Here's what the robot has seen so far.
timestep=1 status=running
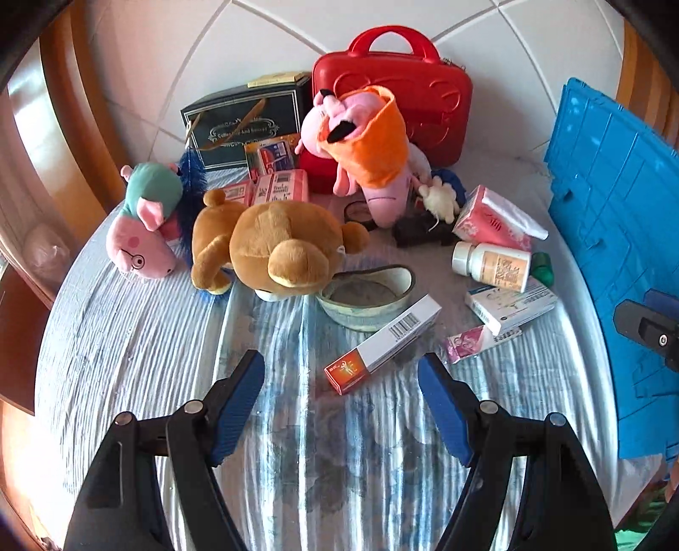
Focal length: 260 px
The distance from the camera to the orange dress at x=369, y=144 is 0.235m.
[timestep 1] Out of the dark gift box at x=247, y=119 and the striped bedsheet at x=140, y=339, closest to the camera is the striped bedsheet.
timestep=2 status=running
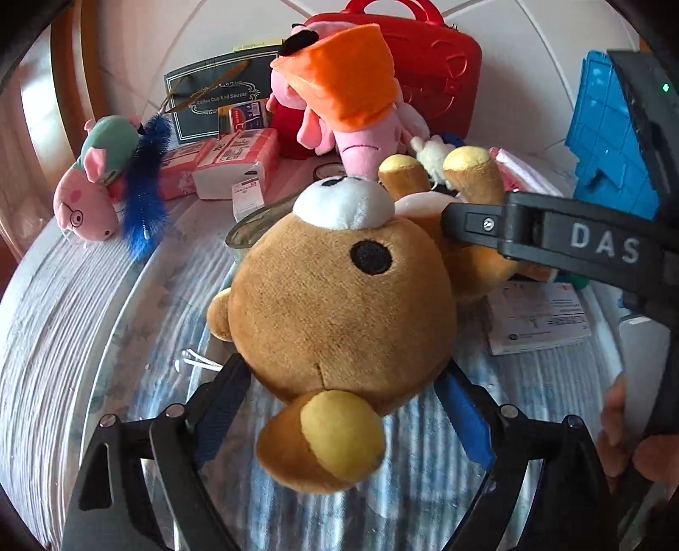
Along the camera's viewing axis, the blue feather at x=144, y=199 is 0.214m out.
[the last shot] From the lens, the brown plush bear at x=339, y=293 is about 0.087m away.
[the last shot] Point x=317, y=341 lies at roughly 0.083m from the camera.
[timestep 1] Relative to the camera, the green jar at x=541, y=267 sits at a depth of 0.288m.
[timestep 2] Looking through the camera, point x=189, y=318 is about 0.178m away.
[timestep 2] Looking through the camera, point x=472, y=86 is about 0.280m away.
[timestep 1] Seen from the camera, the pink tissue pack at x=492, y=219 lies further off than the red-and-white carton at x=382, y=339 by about 0.048m.
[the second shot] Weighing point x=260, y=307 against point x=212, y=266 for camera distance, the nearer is point x=260, y=307.
